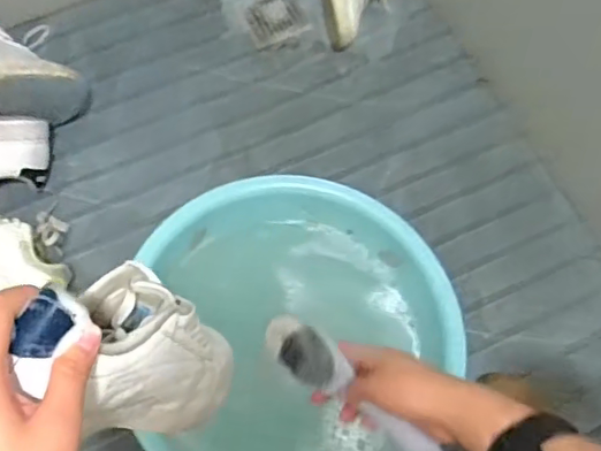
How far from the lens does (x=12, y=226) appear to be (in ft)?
2.603

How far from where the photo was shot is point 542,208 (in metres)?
0.925

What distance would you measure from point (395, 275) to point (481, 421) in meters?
0.347

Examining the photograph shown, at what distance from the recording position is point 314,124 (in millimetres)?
959

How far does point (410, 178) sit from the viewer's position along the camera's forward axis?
0.938 meters

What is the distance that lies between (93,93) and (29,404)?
0.729m

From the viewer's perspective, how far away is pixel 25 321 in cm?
31.8

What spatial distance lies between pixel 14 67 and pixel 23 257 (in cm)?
27.0

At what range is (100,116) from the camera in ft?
3.113

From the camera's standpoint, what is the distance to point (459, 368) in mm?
719

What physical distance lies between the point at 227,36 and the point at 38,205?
15.19 inches

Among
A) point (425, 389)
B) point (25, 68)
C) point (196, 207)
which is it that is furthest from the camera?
point (25, 68)

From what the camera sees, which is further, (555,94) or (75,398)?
(555,94)

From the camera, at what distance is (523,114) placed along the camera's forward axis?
972mm

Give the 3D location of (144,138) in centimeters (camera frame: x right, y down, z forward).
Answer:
(-22.8, -12.7, 94.7)

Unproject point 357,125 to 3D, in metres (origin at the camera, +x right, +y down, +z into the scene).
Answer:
(0.078, -0.141, 0.961)

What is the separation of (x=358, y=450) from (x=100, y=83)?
63.1 cm

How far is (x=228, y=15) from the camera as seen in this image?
1025 mm

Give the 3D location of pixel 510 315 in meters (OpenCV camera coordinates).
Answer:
(0.271, 0.119, 0.891)

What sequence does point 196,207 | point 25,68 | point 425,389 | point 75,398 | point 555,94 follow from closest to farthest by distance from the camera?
point 75,398
point 425,389
point 196,207
point 25,68
point 555,94

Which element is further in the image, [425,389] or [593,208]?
[593,208]

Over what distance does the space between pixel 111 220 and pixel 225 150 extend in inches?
7.53

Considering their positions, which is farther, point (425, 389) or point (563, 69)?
point (563, 69)
